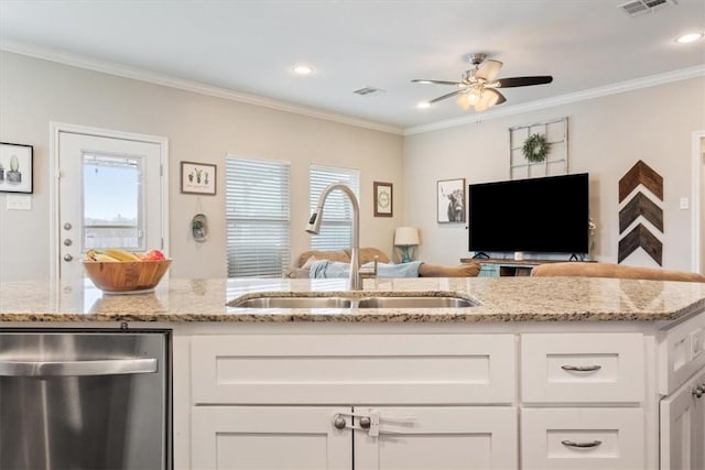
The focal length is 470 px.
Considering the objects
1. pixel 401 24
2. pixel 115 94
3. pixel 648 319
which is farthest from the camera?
pixel 115 94

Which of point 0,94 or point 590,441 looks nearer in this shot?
point 590,441

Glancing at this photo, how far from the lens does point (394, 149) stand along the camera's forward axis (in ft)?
22.4

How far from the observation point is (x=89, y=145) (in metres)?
4.09

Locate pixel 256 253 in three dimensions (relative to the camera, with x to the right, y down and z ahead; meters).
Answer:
(-1.09, 0.21, 5.32)

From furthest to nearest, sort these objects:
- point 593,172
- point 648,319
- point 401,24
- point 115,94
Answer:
point 593,172
point 115,94
point 401,24
point 648,319

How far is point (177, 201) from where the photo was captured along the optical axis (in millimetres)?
4637

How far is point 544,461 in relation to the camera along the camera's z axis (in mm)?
1203

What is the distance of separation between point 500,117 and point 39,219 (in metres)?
5.02

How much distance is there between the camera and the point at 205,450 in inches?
48.3

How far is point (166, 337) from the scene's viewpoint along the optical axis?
1.24 m

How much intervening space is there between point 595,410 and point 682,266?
409cm

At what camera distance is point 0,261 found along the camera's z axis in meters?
3.66

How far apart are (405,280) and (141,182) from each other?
329 centimetres

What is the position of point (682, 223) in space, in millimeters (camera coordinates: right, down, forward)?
(3122, -104, 4438)

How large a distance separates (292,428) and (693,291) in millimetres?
1446

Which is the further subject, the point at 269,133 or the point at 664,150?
the point at 269,133

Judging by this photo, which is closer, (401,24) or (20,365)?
(20,365)

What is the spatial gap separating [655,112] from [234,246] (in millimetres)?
4517

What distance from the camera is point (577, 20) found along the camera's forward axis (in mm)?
3373

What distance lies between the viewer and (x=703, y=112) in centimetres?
433

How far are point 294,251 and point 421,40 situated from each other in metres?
2.85

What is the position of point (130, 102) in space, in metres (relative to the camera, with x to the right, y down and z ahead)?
(-2.05, -1.22, 4.34)
